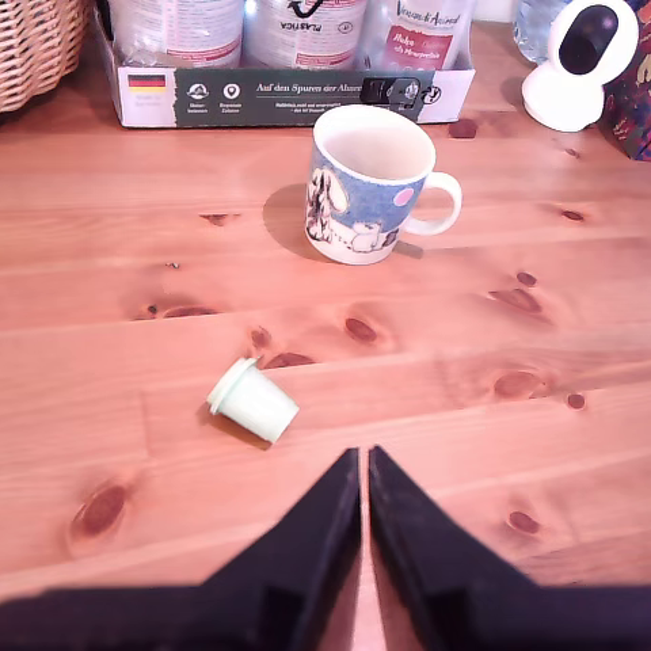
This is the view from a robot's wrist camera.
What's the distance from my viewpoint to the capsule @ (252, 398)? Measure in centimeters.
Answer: 33.0
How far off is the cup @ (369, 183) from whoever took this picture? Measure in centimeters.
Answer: 38.1
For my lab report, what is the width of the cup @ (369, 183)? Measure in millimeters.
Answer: 102
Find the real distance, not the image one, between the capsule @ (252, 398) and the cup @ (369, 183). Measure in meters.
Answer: 0.152
